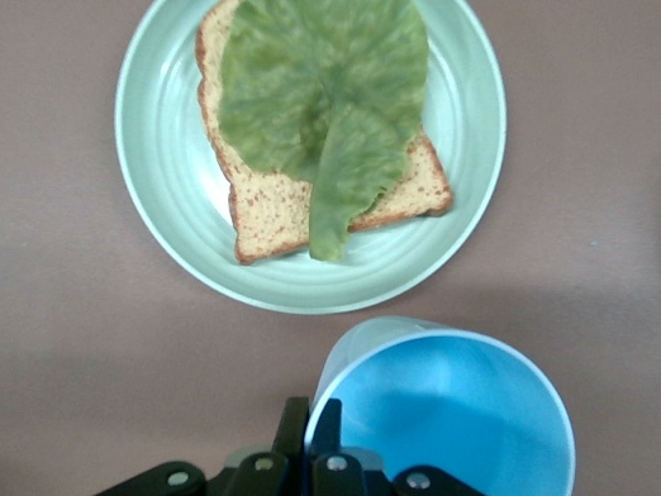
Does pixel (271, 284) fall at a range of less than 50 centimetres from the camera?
Yes
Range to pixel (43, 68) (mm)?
Pixel (43, 68) sits about 280 millimetres away.
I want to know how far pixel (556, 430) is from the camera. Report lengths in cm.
15.8 centimetres.
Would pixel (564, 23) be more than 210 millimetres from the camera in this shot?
Yes
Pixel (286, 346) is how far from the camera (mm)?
274 millimetres.
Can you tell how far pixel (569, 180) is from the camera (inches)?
Roughly 10.9 inches.
